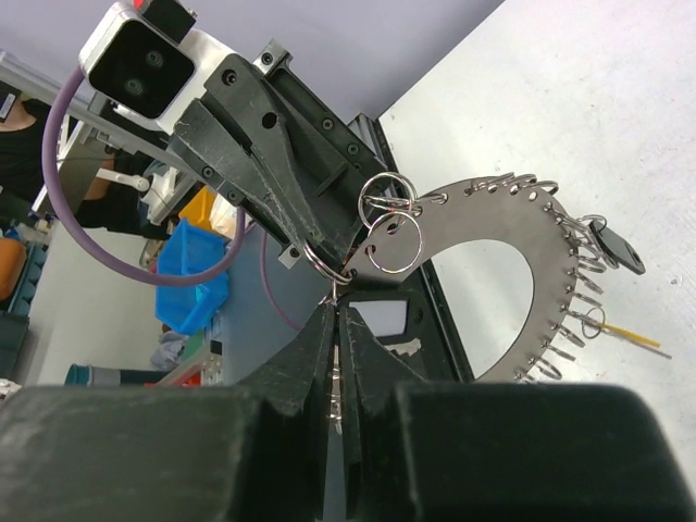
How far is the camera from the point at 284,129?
189mm

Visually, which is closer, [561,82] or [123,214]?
[561,82]

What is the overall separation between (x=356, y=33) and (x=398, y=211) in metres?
0.682

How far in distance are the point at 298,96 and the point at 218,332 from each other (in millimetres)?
830

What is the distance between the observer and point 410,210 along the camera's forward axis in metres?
0.158

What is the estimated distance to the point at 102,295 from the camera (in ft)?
8.123

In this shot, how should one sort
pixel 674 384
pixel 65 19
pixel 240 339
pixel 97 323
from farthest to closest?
pixel 97 323 > pixel 240 339 > pixel 65 19 > pixel 674 384

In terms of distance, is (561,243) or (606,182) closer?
(561,243)

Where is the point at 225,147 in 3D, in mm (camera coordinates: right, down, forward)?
(-56, -53, 200)

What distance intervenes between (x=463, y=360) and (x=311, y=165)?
0.388m

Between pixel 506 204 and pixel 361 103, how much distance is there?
73.8cm

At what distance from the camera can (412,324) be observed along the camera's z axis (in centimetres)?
17.1

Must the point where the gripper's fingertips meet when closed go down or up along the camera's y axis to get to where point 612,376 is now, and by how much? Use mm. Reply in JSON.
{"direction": "down", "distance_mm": 92}

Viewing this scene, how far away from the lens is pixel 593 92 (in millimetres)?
519

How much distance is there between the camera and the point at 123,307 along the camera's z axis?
8.266ft

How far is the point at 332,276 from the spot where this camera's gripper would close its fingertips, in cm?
1.4

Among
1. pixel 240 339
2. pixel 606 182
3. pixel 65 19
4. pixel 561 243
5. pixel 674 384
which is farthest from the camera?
pixel 240 339

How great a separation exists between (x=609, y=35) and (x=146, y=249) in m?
2.721

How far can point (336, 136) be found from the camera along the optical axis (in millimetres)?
219

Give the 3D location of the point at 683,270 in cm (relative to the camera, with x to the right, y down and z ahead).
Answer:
(31.2, 1.0, 39.1)

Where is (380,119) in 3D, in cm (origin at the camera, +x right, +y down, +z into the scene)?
(6.5, -26.8, 81.6)

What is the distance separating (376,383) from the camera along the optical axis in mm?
79

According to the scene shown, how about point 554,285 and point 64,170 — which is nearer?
point 554,285

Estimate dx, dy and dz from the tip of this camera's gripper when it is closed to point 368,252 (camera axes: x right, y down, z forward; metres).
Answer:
(0.011, -0.021, 0.009)

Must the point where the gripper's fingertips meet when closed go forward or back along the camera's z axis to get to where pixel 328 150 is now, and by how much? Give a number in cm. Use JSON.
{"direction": "forward", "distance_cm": 6.4}

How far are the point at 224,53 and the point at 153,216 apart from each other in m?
1.439

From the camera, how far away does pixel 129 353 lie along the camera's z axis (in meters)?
2.384
